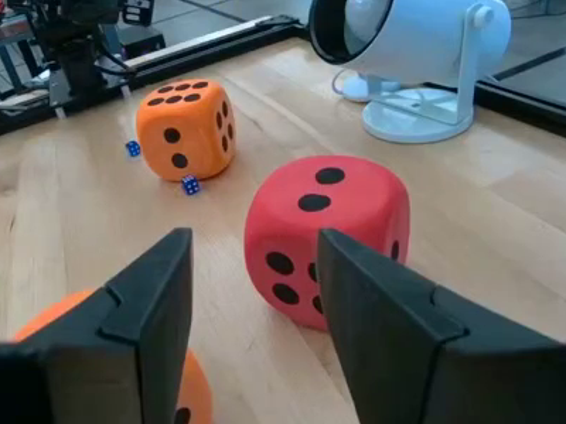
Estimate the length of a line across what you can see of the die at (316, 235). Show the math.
Physical size ≈ 10.7 cm
Endpoints: (254, 287), (391, 173)
Apparent size = √((391 - 254)² + (287 - 173)²) = 178 px
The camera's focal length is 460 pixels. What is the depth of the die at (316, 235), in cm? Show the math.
Distance = focal length × physical size / apparent size = 460 × 10.7 / 178 = 27.7 cm
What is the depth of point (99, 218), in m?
0.444
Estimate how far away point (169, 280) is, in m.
0.077
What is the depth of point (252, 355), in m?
0.274
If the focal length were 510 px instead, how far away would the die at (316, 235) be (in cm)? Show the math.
Distance = focal length × physical size / apparent size = 510 × 10.7 / 178 = 30.7 cm
